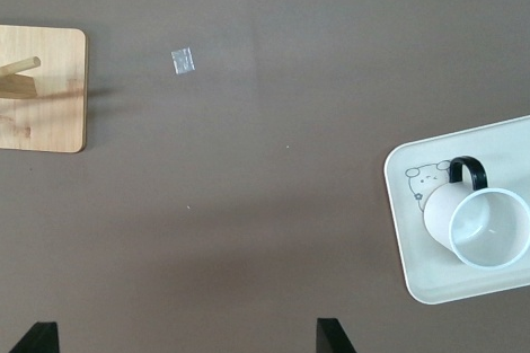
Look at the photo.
<question>Which direction, left or right, aligns the end effector with the small scrap at (x=183, y=61)?</question>
<answer>left</answer>
<question>How far should the end effector advance along its axis to be level with the small scrap at (x=183, y=61) (centimetres)? Roughly is fine.</question>
<answer>42 centimetres</answer>
